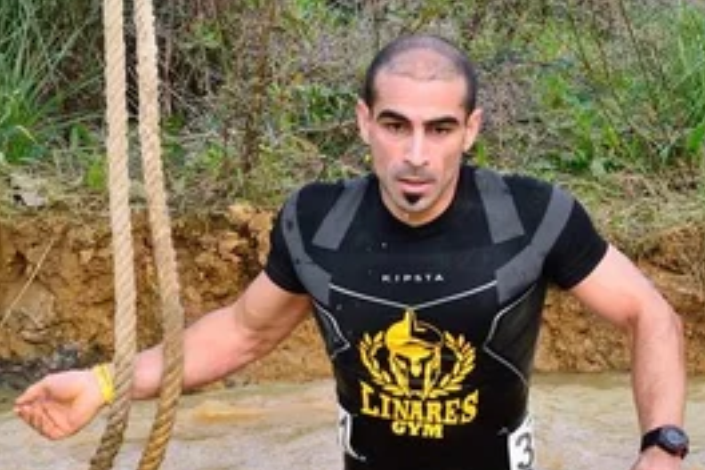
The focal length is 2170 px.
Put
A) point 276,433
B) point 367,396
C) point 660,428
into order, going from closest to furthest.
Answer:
point 660,428 < point 367,396 < point 276,433

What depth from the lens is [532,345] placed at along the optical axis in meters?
5.38

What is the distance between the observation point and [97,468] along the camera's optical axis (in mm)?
5177

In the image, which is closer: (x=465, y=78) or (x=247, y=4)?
(x=465, y=78)

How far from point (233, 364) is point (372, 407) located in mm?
410

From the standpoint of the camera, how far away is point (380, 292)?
5.16 m

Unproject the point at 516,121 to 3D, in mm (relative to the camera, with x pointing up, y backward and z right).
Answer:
(558, -10704, 807)

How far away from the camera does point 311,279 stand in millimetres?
5266

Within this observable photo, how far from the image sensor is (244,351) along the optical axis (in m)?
5.49

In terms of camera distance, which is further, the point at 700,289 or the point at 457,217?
the point at 700,289

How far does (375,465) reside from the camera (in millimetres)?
5416

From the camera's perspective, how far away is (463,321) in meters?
5.12

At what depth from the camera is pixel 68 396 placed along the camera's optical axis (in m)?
4.93

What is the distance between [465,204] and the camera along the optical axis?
520cm

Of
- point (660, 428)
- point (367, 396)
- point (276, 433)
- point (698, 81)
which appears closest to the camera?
point (660, 428)

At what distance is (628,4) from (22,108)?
356 cm

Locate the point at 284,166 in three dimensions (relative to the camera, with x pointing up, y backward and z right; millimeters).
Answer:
(315, -10055, -315)

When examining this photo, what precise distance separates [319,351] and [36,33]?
7.86 feet

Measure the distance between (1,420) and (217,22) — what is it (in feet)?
8.99

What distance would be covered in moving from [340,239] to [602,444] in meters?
3.14

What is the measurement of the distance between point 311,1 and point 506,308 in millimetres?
6983

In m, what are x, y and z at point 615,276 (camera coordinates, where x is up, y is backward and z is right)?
(-0.10, -5.10, 0.61)
